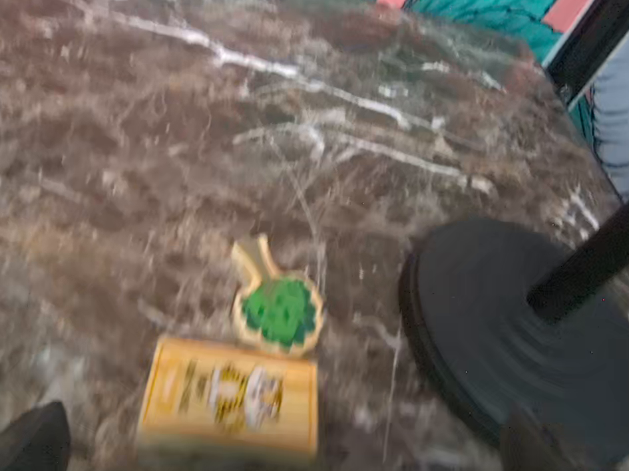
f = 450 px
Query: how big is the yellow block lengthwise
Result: 6.1 cm
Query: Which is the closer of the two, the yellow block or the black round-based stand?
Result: the yellow block
